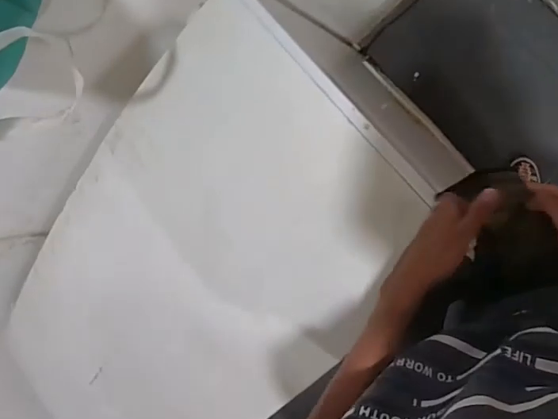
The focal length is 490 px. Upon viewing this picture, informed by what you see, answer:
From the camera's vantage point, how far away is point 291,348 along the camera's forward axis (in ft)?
2.462

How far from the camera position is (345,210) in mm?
675

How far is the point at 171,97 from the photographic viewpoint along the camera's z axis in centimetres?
79.6

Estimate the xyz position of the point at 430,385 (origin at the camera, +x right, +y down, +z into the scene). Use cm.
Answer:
(12.9, 16.5, 41.3)

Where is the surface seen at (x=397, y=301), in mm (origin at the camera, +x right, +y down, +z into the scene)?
(113, 91, 463)

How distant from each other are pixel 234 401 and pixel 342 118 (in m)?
0.522

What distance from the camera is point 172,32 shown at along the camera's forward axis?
0.831 metres

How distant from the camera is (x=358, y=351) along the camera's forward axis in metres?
0.465

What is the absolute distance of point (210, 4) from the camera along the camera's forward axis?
2.458 ft

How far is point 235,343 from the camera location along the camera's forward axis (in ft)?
2.628

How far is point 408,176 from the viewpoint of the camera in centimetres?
62.8

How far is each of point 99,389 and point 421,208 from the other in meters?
0.810

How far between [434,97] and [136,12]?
0.969 metres

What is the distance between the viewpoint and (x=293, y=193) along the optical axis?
71.0 centimetres

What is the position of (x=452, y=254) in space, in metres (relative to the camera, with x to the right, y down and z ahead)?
(0.171, 0.047, 0.466)
